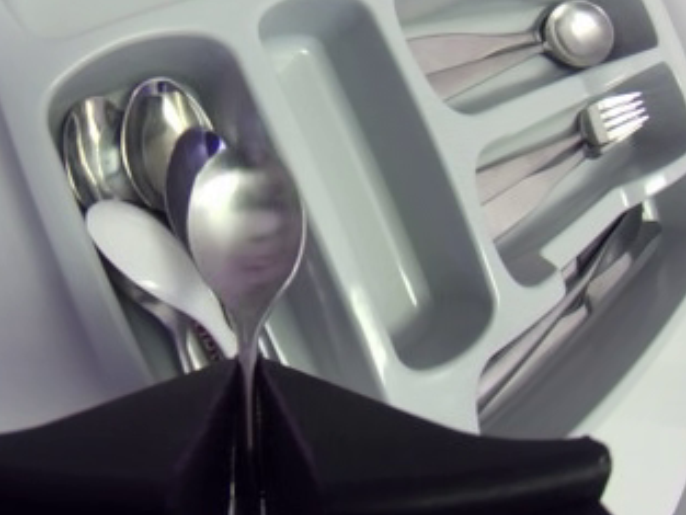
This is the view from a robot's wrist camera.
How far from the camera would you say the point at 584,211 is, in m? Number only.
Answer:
0.235
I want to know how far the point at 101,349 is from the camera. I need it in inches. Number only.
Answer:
4.6
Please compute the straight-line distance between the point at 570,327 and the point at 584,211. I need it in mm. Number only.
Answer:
59
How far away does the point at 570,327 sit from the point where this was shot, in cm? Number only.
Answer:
24.1
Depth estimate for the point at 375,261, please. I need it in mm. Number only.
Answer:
180
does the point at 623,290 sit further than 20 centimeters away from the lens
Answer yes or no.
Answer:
yes
